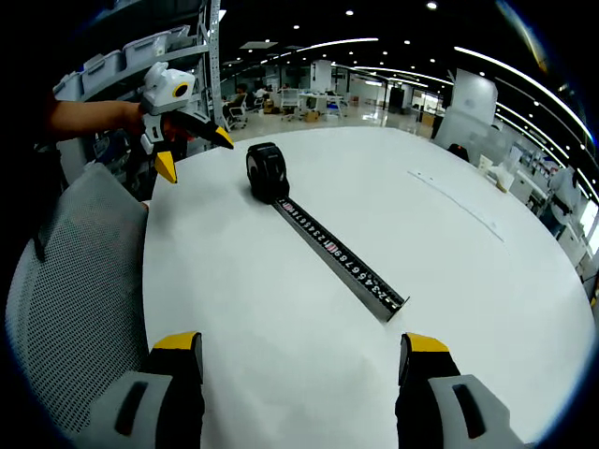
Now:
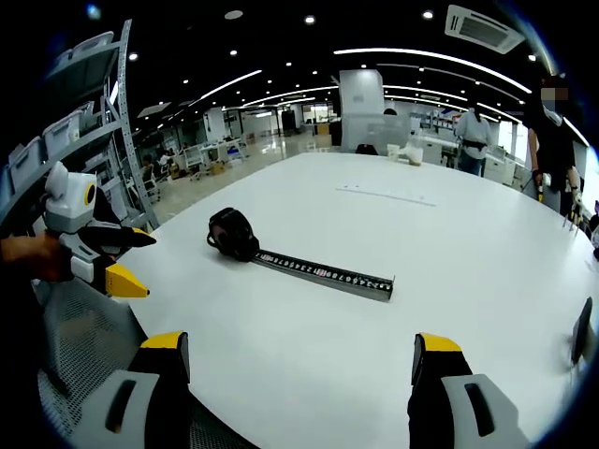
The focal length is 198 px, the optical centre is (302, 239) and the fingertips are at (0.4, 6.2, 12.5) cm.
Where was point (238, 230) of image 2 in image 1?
[268, 168]
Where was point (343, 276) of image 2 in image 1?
[352, 264]
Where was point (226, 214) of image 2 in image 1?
[263, 148]
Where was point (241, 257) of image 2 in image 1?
[262, 197]
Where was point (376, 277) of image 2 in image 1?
[388, 286]
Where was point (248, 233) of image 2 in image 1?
[279, 174]
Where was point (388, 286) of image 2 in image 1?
[396, 304]
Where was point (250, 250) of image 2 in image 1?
[275, 193]
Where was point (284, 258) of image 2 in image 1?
[303, 214]
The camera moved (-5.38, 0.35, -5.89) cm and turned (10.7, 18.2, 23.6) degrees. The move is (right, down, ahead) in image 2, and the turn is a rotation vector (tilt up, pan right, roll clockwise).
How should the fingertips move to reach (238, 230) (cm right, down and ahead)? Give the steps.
In image 1: (268, 168)
Lens distortion: small
Corrected for the turn = (268, 168) rotated by (-10.7, -18.2, -23.6) degrees = (180, 235)
Parallax in x = 180 - 238 = -58 px
Pixels from centre = 180 - 302 = -122 px
Depth = (focal length × move right - pixels from centre × move ahead) / parallax = (198 × (-5.38) - (-122) × (-5.89)) / (-58) = (-1065.24 - 718.58) / (-58) = -1783.82 / (-58) = 30.8 cm
Right of the camera ≈ -10.4 cm
Down from the camera ≈ -1.4 cm
Offset = (right, down, depth) - fingertips = (-10.4, -1.4, 30.8) - (0.4, 6.2, 12.5) = (-10.8, -7.6, 18.3) cm
Between the fingers? no
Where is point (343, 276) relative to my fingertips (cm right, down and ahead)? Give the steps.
In image 1: (352, 264)
Lens distortion: small
Corrected for the turn = (352, 264) rotated by (-10.7, -18.2, -23.6) degrees = (304, 291)
Parallax in x = 304 - 343 = -39 px
Pixels from centre = 304 - 302 = 2 px
Depth = (focal length × move right - pixels from centre × move ahead) / parallax = (198 × (-5.38) - 2 × (-5.89)) / (-39) = (-1065.24 - (-11.78)) / (-39) = -1053.46 / (-39) = 27.0 cm
Right of the camera ≈ 5.8 cm
Down from the camera ≈ 5.3 cm
Offset = (right, down, depth) - fingertips = (5.8, 5.3, 27.0) - (0.4, 6.2, 12.5) = (5.4, -0.9, 14.5) cm
Between the fingers? no
